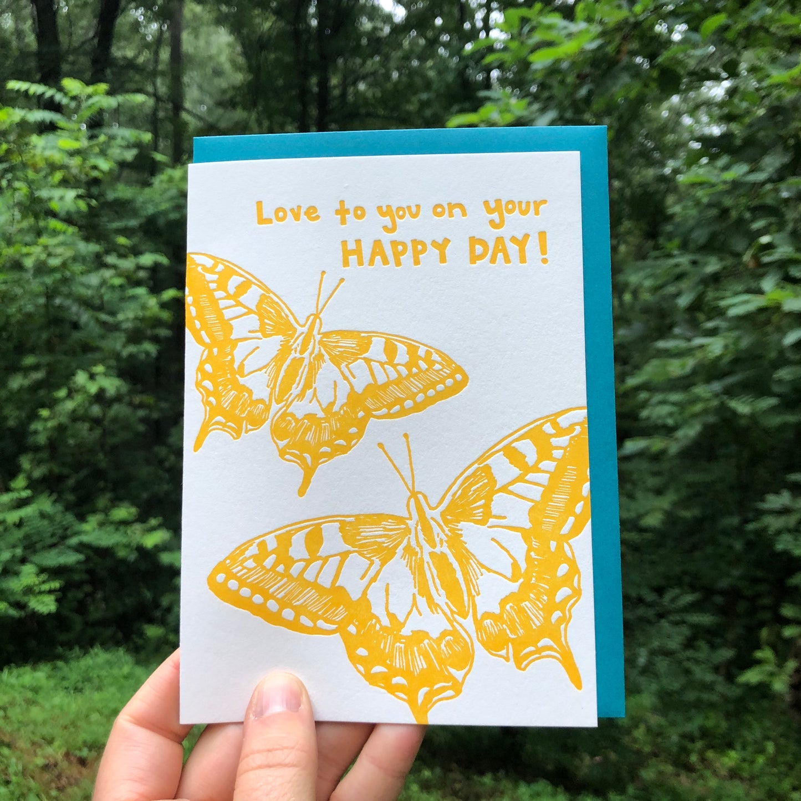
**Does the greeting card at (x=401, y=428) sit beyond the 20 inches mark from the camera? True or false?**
false

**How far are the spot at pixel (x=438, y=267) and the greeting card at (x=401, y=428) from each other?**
5 centimetres

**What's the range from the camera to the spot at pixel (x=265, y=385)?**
23 centimetres

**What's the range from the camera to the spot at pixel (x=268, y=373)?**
23 centimetres

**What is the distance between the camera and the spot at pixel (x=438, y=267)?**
23 centimetres

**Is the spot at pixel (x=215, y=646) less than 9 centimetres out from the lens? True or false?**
false

